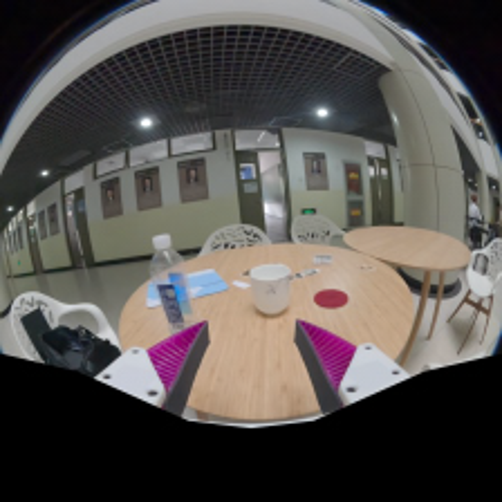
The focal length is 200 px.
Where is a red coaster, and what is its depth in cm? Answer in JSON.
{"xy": [330, 296], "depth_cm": 46.0}
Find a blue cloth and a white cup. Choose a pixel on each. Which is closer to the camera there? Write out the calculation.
Blue cloth: pixel (198, 287), depth ≈ 59.3 cm
White cup: pixel (270, 287), depth ≈ 38.5 cm
Compare the depths: 38.5 < 59.3
Answer: white cup
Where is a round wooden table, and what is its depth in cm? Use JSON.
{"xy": [247, 359], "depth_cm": 29.4}
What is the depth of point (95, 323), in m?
1.615
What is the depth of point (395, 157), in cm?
419.3
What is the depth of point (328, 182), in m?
4.206
